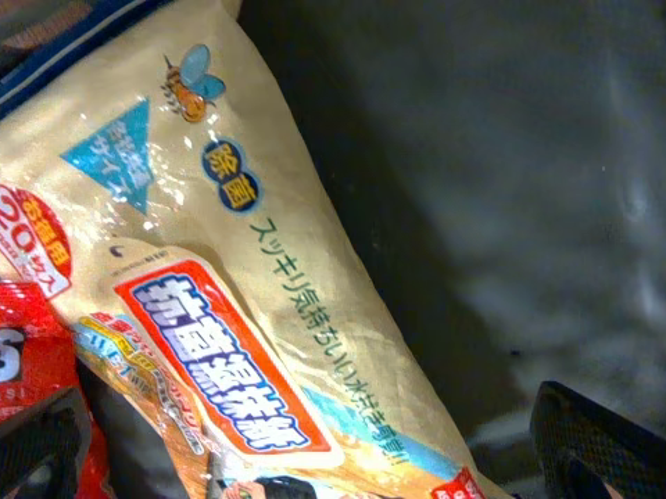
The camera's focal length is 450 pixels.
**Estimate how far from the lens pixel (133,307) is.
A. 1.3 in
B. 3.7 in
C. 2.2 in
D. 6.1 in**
D

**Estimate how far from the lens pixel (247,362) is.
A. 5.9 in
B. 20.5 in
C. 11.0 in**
A

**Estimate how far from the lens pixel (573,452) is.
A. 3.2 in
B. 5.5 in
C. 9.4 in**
A

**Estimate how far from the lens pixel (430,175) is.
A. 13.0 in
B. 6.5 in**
B

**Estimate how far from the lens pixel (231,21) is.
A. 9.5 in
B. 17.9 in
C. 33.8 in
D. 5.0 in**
D

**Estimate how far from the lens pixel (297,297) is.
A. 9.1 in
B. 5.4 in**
B

